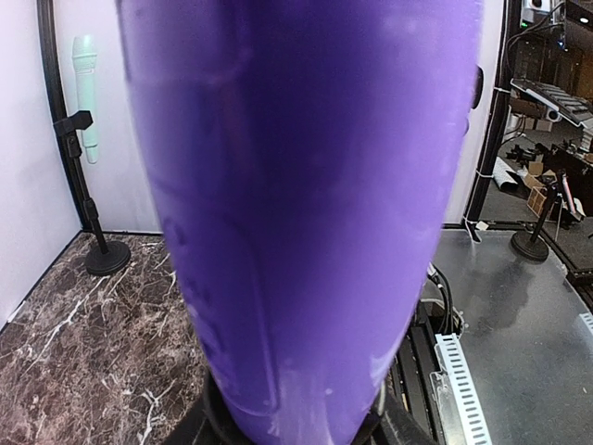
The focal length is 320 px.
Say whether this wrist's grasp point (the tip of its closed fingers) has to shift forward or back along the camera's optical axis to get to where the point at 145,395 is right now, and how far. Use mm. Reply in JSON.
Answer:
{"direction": "forward", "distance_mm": 279}

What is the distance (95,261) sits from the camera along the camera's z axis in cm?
59.2

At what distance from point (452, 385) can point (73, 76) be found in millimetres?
962

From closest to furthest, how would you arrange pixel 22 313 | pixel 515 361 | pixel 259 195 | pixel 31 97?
pixel 259 195, pixel 515 361, pixel 22 313, pixel 31 97

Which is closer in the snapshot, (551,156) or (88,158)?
(88,158)

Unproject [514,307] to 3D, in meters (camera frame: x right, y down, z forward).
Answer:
(0.439, 0.162, 0.496)

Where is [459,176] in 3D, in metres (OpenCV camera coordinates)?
(0.403, -0.112, 0.675)

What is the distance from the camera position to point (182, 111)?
39 millimetres

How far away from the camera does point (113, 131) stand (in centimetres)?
64.9

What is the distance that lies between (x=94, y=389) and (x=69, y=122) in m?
0.441

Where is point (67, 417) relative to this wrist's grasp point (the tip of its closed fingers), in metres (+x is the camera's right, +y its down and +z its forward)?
(-0.318, 0.221, 0.224)

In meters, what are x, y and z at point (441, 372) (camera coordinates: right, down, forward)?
(0.226, 0.220, 0.400)

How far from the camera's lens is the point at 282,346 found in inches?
2.00

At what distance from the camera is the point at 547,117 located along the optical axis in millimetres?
582

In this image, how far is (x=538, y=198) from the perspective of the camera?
2232mm

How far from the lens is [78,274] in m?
0.575

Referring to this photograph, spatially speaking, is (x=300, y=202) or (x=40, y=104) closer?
(x=300, y=202)

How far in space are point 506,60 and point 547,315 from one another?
52.3cm

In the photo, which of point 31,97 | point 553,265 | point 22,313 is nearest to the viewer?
point 22,313

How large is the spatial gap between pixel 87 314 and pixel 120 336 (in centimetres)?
9.5

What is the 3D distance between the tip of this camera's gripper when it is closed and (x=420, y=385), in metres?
0.393

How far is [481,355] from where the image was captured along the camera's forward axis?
0.418 metres

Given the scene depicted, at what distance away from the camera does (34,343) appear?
0.412 m

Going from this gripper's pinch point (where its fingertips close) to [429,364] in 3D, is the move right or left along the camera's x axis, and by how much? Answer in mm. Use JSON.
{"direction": "right", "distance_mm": 209}

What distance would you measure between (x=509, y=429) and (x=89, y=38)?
2.880 feet

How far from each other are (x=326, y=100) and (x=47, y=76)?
0.822m
